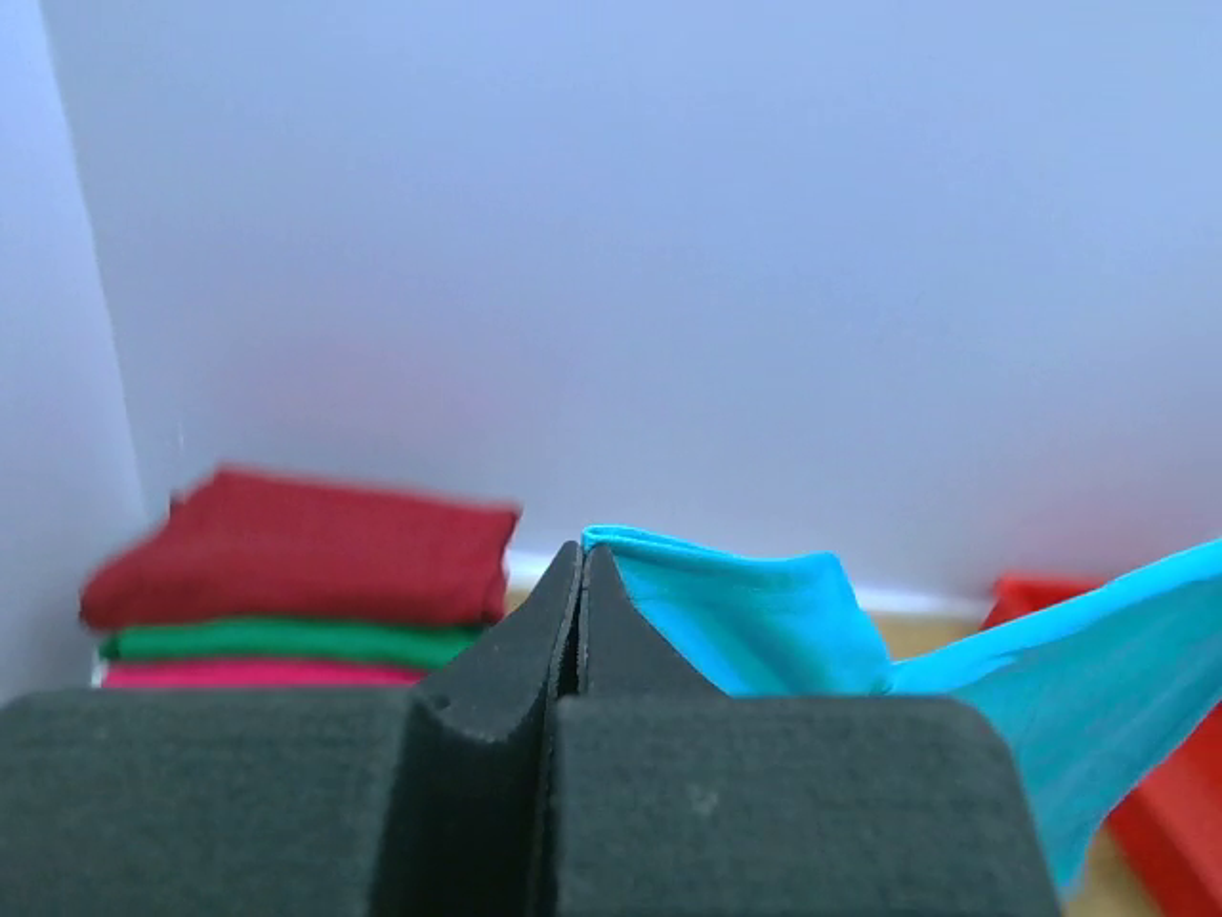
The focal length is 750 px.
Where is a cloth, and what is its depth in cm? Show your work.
Position in the image: (256, 543)
Opposite edges: (130, 549), (506, 545)
Size in pixels = sqrt((506 - 130)^2 + (549 - 545)^2) = 376 px
True size: about 26.2 cm
Distance from the camera = focal length * true size / size in pixels = 750 * 26.2 / 376 = 52.3 cm
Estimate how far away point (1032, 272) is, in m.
0.656
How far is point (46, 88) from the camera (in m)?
0.491
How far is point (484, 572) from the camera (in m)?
0.530
